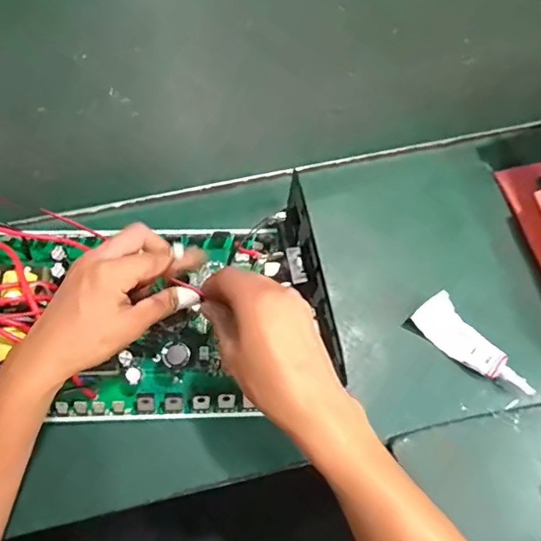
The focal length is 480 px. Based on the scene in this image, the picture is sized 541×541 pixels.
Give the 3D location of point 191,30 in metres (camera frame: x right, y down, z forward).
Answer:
(-0.119, -0.352, 0.711)

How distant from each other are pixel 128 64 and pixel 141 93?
46mm

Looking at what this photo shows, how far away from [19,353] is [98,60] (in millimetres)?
476

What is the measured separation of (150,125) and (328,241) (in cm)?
40.6

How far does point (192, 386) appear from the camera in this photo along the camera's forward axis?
1.427 ft

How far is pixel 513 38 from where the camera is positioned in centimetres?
74.8

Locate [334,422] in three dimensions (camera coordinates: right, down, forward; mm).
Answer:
(41, 101, 324)

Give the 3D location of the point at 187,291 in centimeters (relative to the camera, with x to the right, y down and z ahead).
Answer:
(-6.7, 1.7, 37.7)

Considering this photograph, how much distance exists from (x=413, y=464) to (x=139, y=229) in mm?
312

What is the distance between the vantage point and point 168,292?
0.372 m

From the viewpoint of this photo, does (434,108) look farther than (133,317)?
Yes

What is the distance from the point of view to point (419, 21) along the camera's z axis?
30.26 inches

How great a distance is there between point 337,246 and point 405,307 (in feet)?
0.288

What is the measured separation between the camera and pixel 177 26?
69.7 centimetres

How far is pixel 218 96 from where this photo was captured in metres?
0.781

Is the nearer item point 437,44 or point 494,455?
point 494,455

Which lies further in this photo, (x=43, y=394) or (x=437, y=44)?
(x=437, y=44)

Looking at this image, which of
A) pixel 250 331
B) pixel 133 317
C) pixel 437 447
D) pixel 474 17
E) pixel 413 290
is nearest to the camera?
pixel 250 331

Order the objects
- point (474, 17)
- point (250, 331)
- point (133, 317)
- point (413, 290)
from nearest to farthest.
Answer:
point (250, 331) < point (133, 317) < point (413, 290) < point (474, 17)

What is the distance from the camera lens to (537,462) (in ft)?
1.470

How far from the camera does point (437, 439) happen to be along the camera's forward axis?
0.450m

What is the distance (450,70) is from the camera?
777mm

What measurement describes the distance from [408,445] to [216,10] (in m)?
0.634
